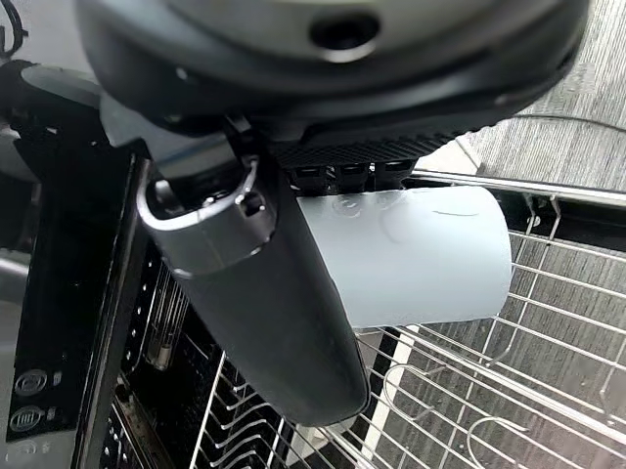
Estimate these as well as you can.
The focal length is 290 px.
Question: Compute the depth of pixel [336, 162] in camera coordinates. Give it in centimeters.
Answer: 8.4 cm.

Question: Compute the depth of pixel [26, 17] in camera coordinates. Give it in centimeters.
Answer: 12.1 cm.

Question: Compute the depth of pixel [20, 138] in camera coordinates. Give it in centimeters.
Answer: 13.0 cm.

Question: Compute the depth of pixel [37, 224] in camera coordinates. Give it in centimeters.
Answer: 14.3 cm.

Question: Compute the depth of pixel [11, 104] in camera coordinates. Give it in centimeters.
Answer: 12.5 cm.

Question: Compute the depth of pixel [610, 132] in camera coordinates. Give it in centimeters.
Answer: 46.3 cm.

